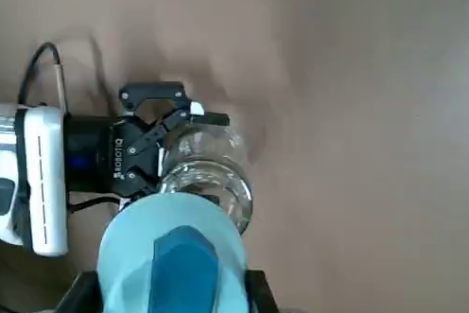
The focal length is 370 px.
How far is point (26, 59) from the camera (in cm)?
37.9
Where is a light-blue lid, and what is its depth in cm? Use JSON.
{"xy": [171, 295], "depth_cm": 11.8}
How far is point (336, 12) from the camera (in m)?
0.353
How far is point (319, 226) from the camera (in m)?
0.407
